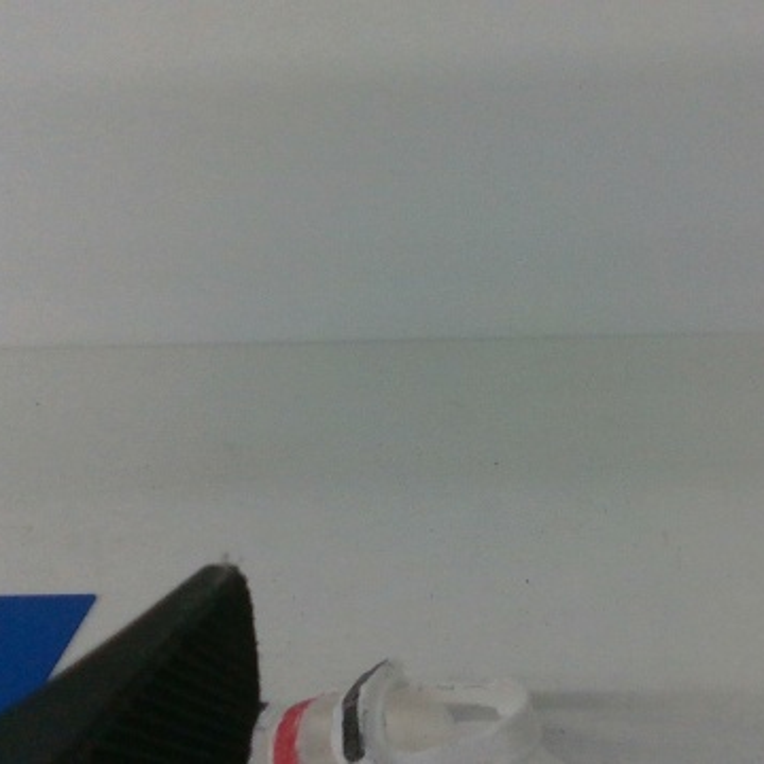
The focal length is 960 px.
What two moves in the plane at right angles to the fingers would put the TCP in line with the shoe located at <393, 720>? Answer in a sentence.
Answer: To center the shoe located at <393, 720> on the tool axis, the gripper moves 0.034 m left and 0.111 m down.
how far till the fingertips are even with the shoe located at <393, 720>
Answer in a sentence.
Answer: Only counting the approach direction, the shoe located at <393, 720> is forward of the fingertip plane by 0.121 m.
